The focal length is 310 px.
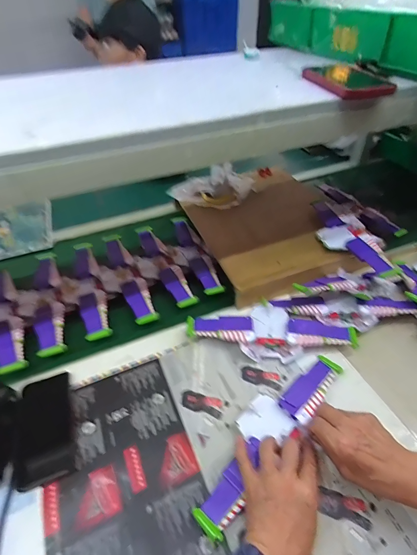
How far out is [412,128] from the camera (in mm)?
910

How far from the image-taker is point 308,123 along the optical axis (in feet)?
3.46

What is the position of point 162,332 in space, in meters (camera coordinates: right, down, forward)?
(-0.086, 0.104, 0.579)

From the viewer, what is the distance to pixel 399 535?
1.201 feet

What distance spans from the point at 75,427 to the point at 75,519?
0.12 meters

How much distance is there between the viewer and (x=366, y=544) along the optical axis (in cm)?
35.9

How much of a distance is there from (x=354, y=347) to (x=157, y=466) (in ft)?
1.19

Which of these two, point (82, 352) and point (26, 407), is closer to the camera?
point (26, 407)

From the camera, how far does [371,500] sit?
0.39m

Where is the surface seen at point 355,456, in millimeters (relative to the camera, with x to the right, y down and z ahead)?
(168, 205, 354)

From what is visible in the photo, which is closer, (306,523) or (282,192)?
(306,523)

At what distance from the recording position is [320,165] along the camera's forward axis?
1185 millimetres

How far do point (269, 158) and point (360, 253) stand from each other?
33.33 inches

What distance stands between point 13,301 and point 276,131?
104.8cm

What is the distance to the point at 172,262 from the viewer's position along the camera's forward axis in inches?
27.69

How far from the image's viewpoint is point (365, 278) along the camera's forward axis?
63.6 cm

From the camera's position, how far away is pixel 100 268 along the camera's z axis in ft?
2.26

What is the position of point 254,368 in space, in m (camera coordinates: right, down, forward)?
(0.079, 0.156, 0.529)

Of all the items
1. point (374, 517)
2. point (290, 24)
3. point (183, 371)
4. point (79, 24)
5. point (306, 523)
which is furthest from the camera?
point (79, 24)

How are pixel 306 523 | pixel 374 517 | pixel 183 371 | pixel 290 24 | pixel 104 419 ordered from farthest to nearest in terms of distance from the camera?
pixel 290 24
pixel 183 371
pixel 104 419
pixel 374 517
pixel 306 523

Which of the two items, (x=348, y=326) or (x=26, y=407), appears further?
(x=348, y=326)

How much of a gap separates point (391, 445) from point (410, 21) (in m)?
0.69

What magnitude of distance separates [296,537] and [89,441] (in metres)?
0.29
